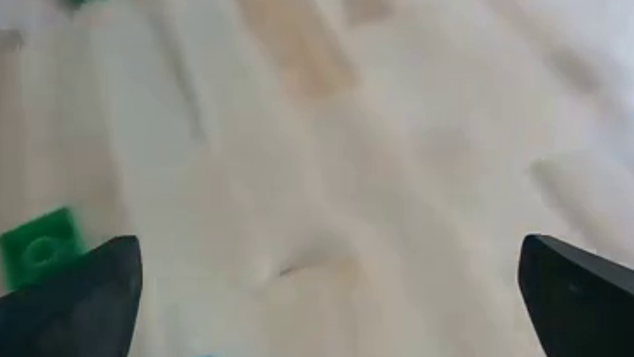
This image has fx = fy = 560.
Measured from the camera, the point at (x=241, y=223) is 24 centimetres away.
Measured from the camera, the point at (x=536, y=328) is 10 centimetres away.
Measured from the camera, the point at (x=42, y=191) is 26 centimetres away.
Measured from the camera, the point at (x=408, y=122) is 28 centimetres away.
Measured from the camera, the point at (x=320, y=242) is 24 centimetres away.
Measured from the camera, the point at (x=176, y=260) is 23 centimetres away.
